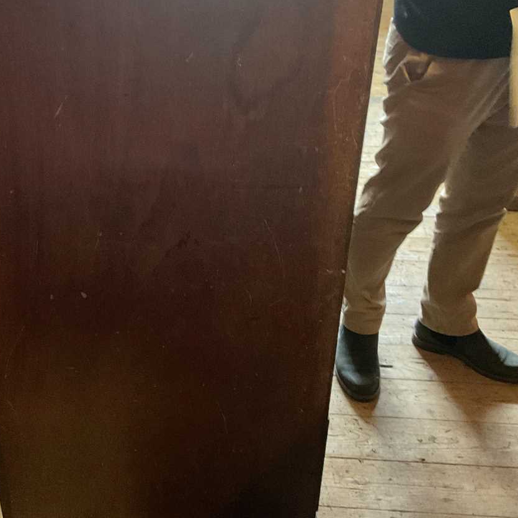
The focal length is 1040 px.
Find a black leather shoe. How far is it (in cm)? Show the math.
Pixel: (358, 364)
Edges: (353, 330), (363, 400)
Size in the image = √((363 − 353)² + (400 − 330)²) = 71 px
Real size ≈ 16.3 cm
Depth = focal length × real size ÷ size in the image = 1040 × 16.3 ÷ 71 = 238.8 cm
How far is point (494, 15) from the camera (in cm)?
188.7
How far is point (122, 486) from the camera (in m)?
1.794
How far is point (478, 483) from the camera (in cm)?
216.6
